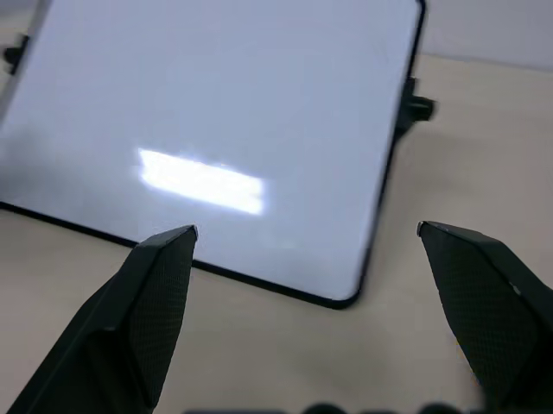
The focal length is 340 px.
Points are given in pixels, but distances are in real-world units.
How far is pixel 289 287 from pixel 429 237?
0.11 meters

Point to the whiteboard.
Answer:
(216,87)

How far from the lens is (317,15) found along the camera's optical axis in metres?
0.23

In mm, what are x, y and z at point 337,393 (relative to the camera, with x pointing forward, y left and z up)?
(155, -30, -86)

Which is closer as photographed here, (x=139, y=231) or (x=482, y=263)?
(x=482, y=263)

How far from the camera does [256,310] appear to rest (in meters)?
0.19

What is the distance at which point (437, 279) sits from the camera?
0.310 feet

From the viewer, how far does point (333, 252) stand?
0.20 m

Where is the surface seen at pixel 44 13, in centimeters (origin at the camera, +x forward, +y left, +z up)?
(25.8, 17.4, 14.9)

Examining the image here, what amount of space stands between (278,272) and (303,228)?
0.098ft

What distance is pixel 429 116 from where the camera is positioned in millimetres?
212

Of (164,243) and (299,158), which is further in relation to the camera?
(299,158)

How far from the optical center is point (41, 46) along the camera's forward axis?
252 millimetres

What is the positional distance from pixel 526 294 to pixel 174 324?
3.02 inches

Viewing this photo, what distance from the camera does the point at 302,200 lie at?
8.13 inches

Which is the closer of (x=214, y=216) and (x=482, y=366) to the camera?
(x=482, y=366)

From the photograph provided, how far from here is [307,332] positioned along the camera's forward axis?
183 mm

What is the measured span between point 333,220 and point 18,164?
220mm
